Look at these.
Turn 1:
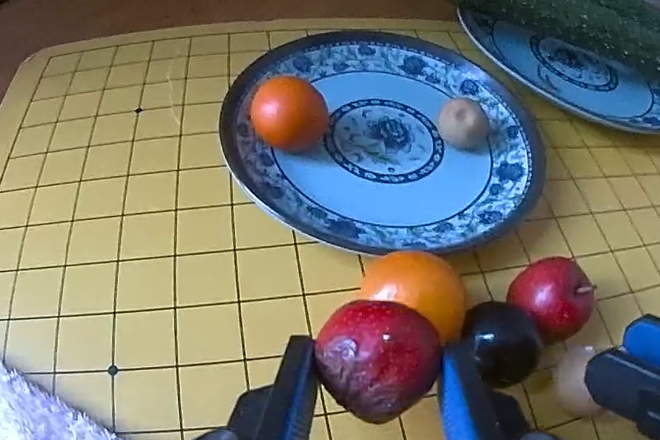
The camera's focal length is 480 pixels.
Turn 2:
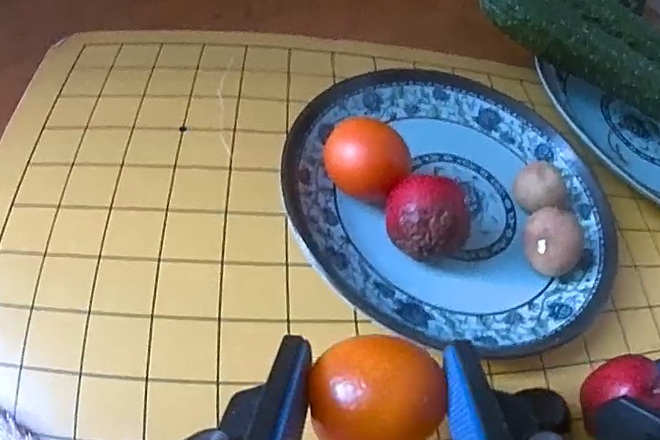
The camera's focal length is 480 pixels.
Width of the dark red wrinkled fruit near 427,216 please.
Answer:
around 1.2 in
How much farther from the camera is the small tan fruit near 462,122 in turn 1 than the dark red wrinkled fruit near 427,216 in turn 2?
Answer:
1.9 in
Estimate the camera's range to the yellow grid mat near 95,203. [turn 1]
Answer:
around 7.1 in
